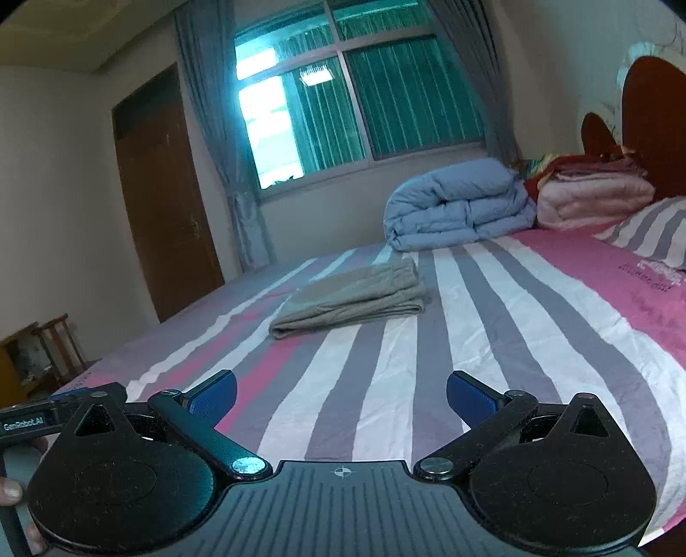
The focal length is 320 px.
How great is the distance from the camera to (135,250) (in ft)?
7.004

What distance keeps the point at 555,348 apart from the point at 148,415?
14.71 inches

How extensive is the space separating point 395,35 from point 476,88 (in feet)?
2.105

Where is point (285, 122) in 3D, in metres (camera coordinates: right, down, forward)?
(-0.411, -1.122, 1.837)

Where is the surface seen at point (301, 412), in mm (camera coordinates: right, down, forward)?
(-50, 127, 322)

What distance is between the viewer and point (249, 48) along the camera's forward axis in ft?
5.473

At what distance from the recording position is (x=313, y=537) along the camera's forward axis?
38mm

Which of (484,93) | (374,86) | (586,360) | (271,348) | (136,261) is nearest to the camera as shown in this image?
(586,360)

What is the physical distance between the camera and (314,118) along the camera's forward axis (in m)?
1.803

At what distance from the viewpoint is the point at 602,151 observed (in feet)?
3.173

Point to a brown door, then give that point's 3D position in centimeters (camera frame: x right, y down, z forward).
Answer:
[165, 206], at (-133.5, -64.1, 199.1)

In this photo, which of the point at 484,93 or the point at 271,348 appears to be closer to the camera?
the point at 271,348

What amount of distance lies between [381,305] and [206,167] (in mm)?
1892

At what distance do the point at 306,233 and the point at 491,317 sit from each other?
63.67 inches

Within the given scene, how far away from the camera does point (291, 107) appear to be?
179.7 cm

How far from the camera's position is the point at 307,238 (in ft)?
6.324

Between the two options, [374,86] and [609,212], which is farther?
[374,86]

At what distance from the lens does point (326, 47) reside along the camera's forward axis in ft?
5.276

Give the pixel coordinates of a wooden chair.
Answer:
[60,343]
